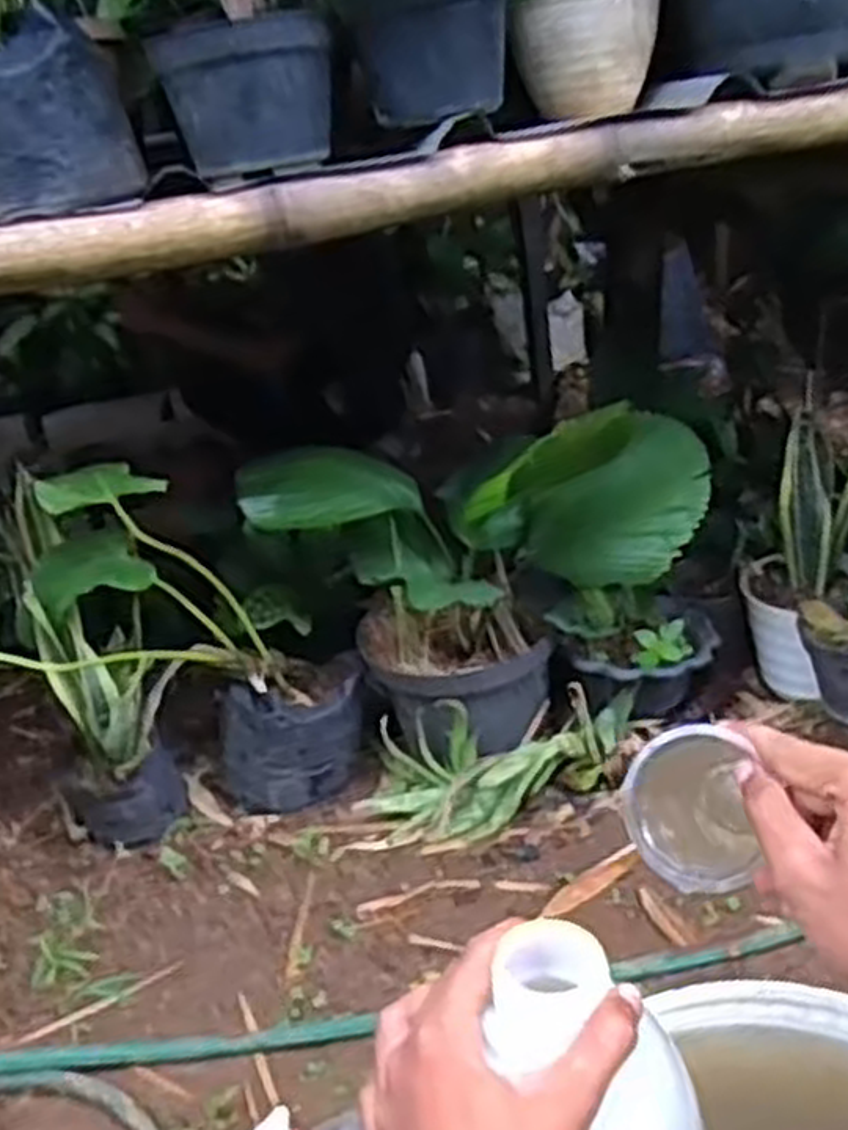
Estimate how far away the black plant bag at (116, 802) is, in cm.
153.7
